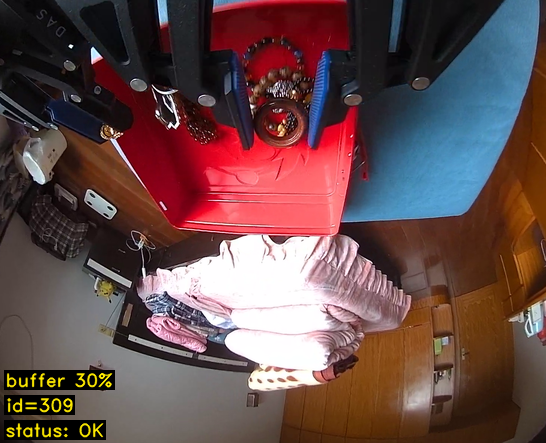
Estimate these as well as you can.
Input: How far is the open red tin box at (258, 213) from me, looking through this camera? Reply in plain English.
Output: Depth: 12.0 in.
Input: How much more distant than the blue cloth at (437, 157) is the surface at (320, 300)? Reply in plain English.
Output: The surface at (320, 300) is farther by 27.1 in.
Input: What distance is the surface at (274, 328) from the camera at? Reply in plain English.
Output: Roughly 41.3 in.
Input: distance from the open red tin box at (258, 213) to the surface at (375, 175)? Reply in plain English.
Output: Around 6.3 in.
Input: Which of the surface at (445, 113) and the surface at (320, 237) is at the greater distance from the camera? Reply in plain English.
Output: The surface at (320, 237) is farther.
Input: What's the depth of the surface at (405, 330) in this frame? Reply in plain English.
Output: 96.3 in, roughly.
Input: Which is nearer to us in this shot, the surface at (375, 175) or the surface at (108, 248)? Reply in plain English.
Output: The surface at (375, 175) is closest.
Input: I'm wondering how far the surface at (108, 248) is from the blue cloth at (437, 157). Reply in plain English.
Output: It's about 85.0 in.
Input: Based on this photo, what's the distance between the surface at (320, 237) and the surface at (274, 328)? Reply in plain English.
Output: About 21.5 in.
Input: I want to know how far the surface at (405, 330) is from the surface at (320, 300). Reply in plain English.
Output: That's roughly 97.1 in.
